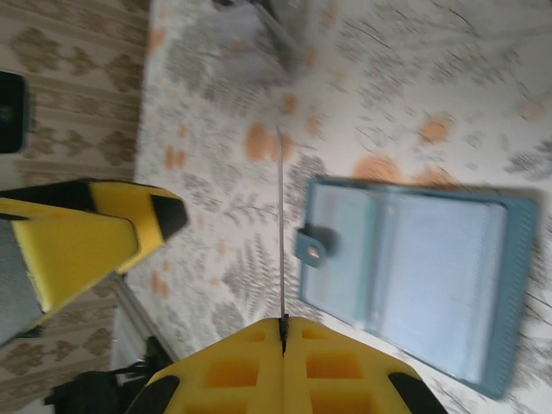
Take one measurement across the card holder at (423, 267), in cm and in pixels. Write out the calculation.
True size ≈ 14.9 cm
Edges: (301, 266), (522, 300)
Size in the image = √((522 - 301)² + (300 - 266)²) = 224 px
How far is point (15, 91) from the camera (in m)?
0.17
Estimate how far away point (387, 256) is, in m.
0.22
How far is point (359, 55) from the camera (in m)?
0.25
